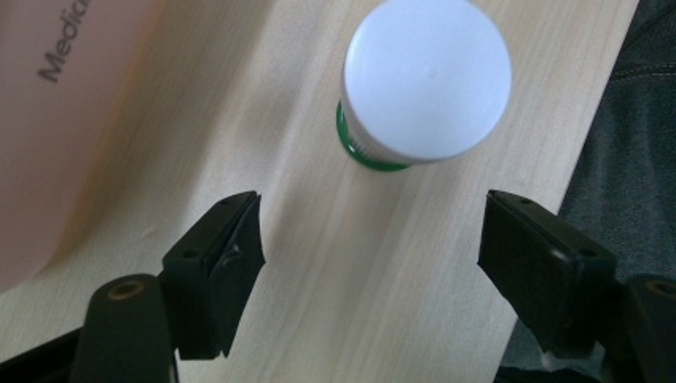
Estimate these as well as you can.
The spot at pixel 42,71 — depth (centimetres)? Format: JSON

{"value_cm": 9.0}

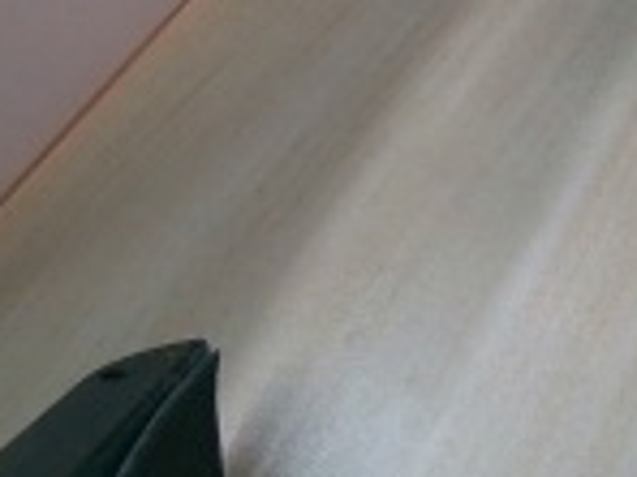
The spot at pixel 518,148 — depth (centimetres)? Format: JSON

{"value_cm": 12.9}

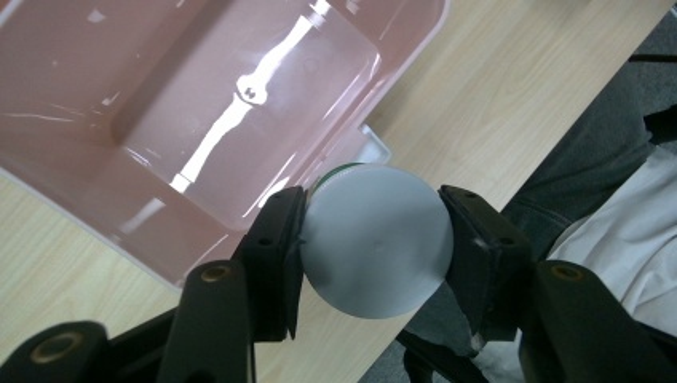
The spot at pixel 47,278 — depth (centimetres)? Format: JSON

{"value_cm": 28.6}

